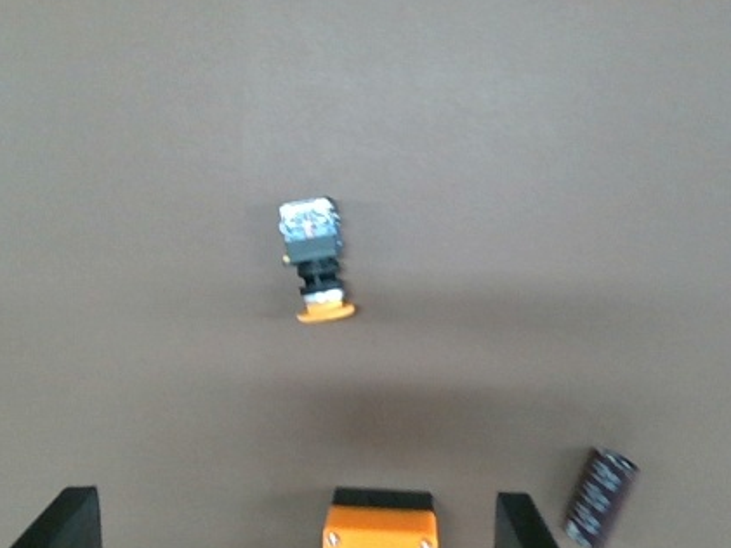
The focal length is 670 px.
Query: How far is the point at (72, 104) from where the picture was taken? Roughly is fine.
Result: 18 inches
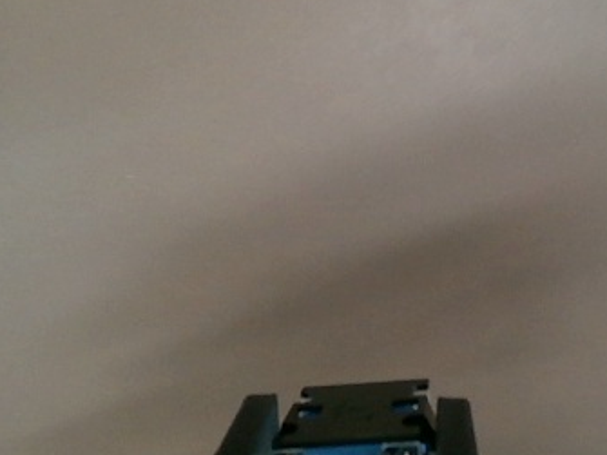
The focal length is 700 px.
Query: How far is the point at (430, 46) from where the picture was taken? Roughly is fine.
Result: 18 inches
